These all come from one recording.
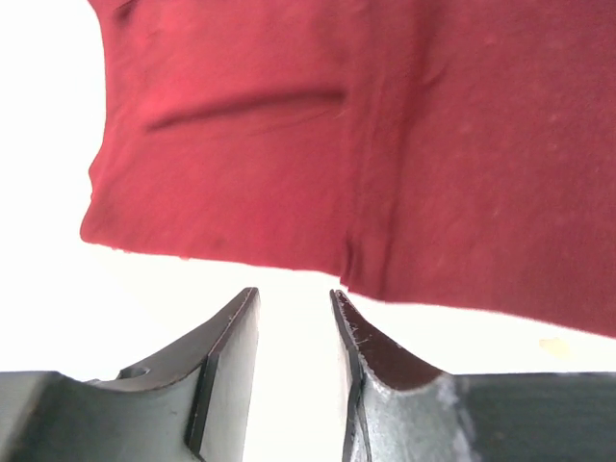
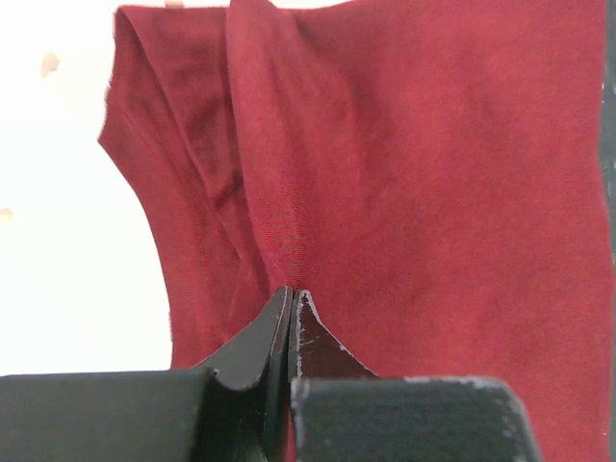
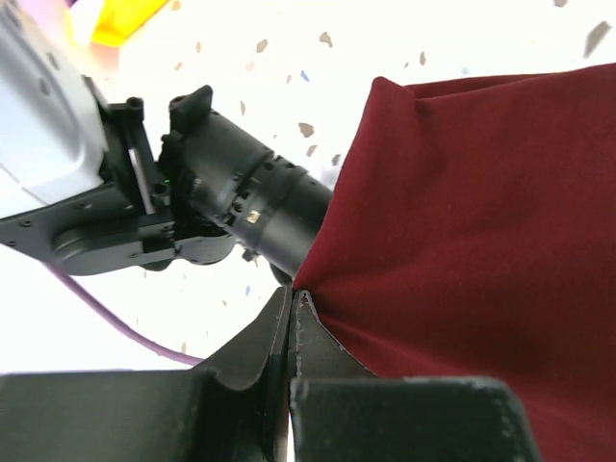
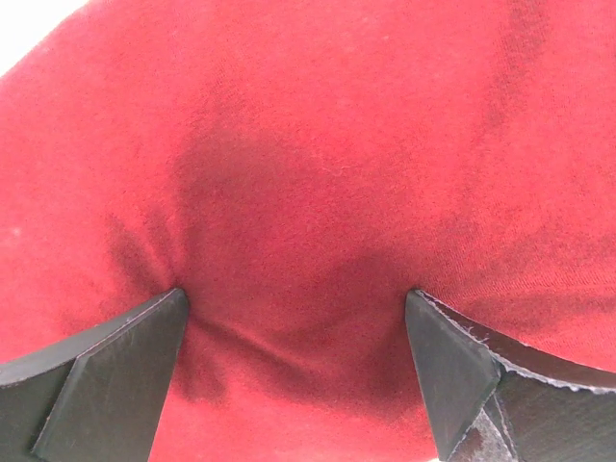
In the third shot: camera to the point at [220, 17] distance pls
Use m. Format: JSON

{"value_m": 0.399}

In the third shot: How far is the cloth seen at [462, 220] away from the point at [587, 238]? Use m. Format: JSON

{"value_m": 0.054}

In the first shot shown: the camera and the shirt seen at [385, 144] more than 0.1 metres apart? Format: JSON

{"value": true}

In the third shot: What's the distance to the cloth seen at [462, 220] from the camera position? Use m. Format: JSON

{"value_m": 0.185}

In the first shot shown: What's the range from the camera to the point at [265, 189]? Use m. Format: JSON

{"value_m": 0.239}

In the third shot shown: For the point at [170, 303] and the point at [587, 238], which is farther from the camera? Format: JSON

{"value": "point at [170, 303]"}

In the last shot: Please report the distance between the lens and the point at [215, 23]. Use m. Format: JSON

{"value_m": 0.122}

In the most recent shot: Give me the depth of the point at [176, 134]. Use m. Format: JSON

{"value_m": 0.131}

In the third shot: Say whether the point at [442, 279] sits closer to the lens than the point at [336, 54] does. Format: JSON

{"value": true}

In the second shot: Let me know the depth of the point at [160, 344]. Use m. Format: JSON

{"value_m": 0.195}

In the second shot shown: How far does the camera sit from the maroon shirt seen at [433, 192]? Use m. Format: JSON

{"value_m": 0.177}

